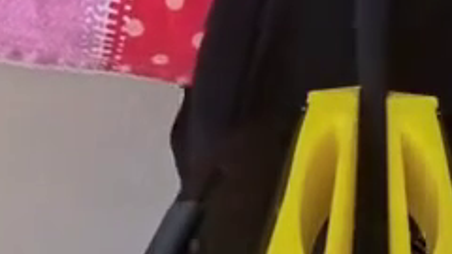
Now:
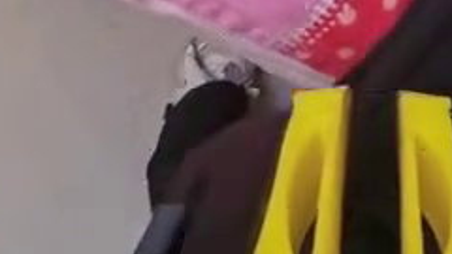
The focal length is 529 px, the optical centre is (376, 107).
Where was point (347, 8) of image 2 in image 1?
[128, 20]
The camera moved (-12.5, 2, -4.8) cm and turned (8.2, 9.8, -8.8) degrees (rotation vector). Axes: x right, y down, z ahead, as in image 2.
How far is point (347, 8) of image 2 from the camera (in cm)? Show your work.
In image 1: (128, 20)
Lens distortion: too large to triangulate
Estimated depth ≈ 24.4 cm
